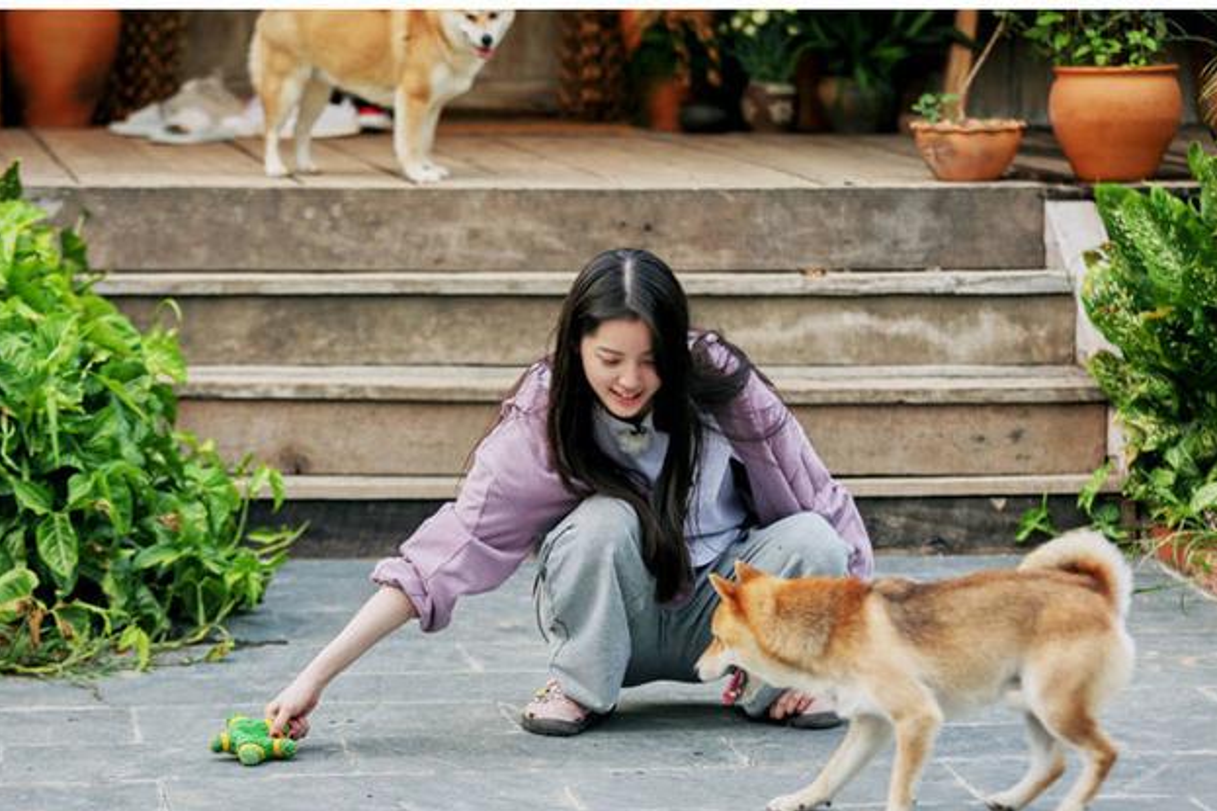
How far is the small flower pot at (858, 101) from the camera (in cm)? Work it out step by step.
Edges: (816, 95), (892, 96)
Actual size ≈ 30.5 cm
Apparent size = √((892 - 816)² + (96 - 95)²) = 76 px
Focal length ≈ 2340 px
Distance from the camera = focal length × actual size / apparent size = 2340 × 30.5 / 76 = 939.1 cm
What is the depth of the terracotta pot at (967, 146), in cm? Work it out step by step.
Edges: (909, 128), (1024, 128)
Actual size ≈ 36.0 cm
Apparent size = 1024 - 909 = 115 px
Distance from the camera = focal length × actual size / apparent size = 2340 × 36.0 / 115 = 732.5 cm
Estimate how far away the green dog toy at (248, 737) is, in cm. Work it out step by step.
Edges: (224, 726), (294, 757)
Actual size ≈ 15.1 cm
Apparent size = √((294 - 224)² + (757 - 726)²) = 77 px
Distance from the camera = focal length × actual size / apparent size = 2340 × 15.1 / 77 = 458.9 cm
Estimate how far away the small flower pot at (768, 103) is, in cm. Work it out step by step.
Edges: (740, 106), (795, 106)
Actual size ≈ 21.8 cm
Apparent size = 795 - 740 = 55 px
Distance from the camera = focal length × actual size / apparent size = 2340 × 21.8 / 55 = 927.5 cm
